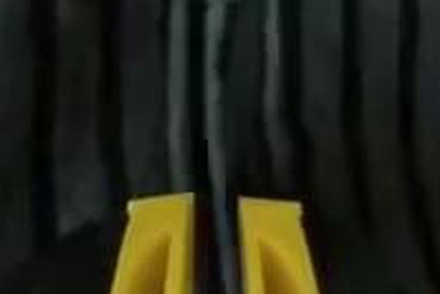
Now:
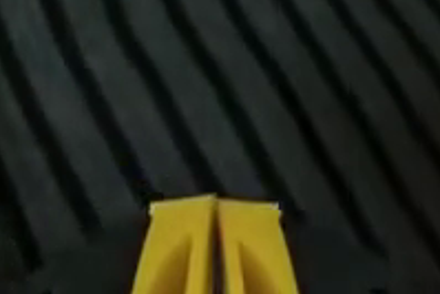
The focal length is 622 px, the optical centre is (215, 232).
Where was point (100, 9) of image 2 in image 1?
out of view
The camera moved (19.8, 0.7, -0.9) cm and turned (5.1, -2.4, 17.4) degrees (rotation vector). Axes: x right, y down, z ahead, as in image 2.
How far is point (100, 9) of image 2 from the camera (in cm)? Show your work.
In image 1: out of view, so can't triangulate
Depth ≈ 37.6 cm
